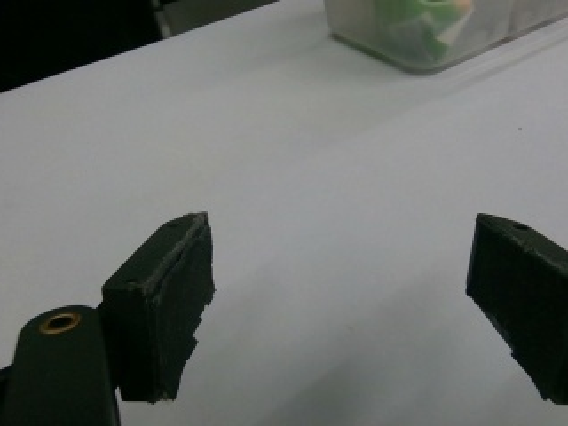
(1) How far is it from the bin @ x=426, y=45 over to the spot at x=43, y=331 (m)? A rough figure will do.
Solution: 0.27 m
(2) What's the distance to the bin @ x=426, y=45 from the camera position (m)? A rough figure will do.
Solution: 0.26 m
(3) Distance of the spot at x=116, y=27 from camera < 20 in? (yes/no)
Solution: No
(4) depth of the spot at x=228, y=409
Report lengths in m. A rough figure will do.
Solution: 0.14 m
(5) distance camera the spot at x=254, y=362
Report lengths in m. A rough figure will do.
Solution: 0.15 m
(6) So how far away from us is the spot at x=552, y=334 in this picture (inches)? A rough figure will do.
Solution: 3 in
